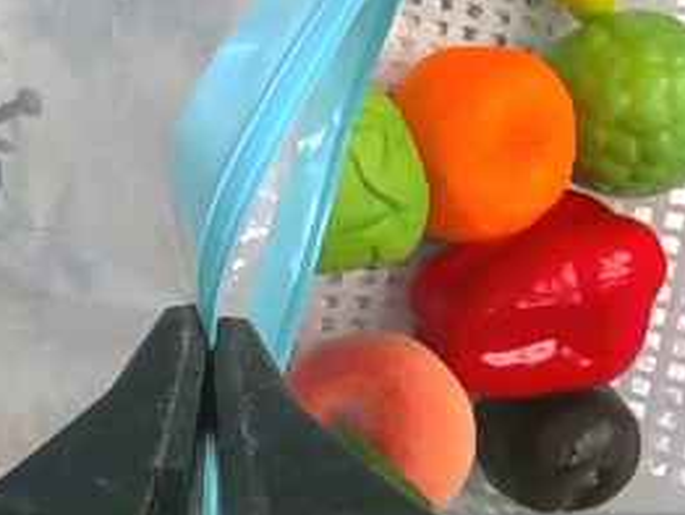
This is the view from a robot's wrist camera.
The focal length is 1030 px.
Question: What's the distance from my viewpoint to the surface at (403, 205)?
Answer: 33.3 cm

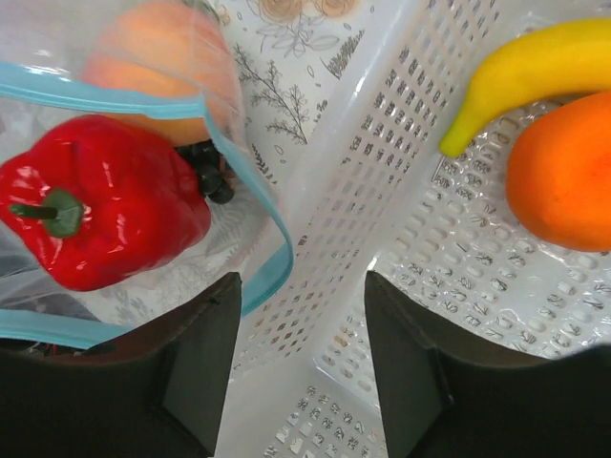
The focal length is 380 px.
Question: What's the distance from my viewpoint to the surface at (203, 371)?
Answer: 9.8 cm

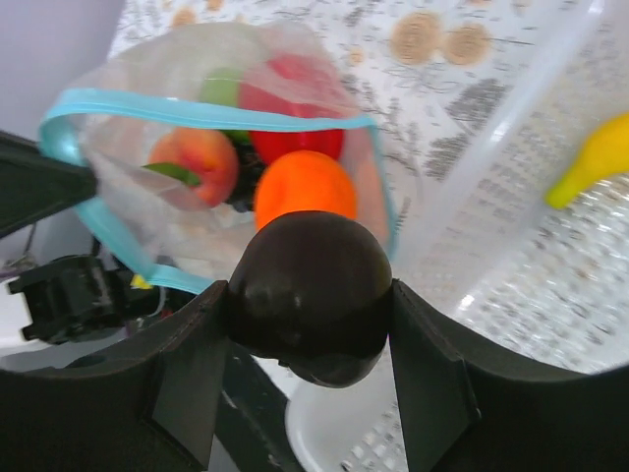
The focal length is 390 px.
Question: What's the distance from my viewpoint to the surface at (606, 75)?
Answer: 19.7 cm

